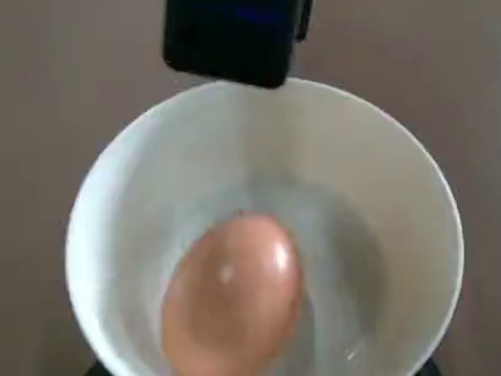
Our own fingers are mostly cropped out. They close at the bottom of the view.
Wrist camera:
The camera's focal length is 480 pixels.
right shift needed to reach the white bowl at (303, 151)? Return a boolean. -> True
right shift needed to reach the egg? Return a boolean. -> False
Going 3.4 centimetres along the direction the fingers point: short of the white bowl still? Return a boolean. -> True
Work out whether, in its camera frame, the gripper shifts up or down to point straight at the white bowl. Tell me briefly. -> Up, in the camera frame.
